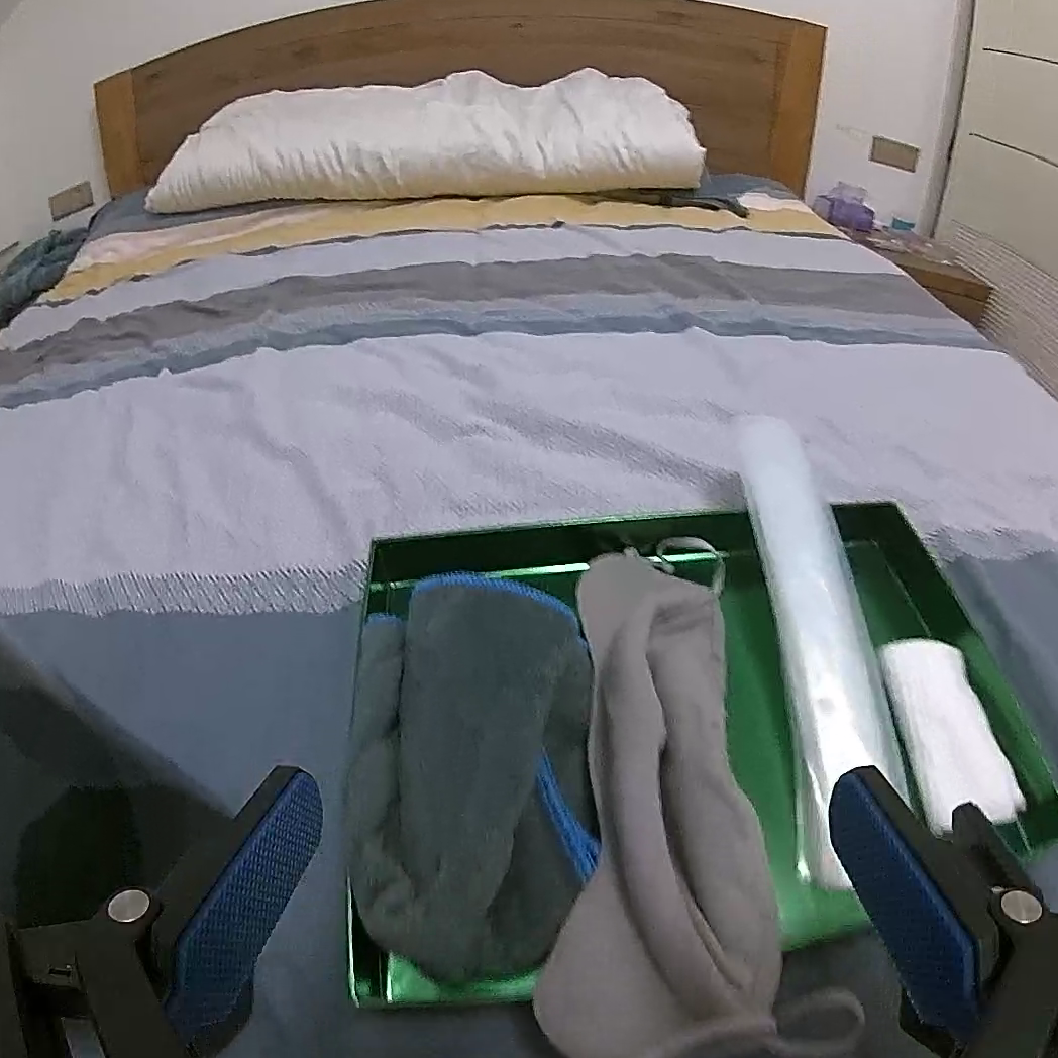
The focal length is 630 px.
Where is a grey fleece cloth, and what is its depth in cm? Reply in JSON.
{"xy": [466, 880], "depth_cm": 19.2}
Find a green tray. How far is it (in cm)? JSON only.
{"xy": [905, 594], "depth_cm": 34.0}
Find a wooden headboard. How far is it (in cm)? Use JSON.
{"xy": [747, 74], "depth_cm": 106.9}
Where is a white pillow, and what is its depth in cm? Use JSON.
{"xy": [466, 133], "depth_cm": 85.2}
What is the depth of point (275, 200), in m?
0.901
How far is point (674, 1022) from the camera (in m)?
0.162
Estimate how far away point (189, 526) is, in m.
0.348
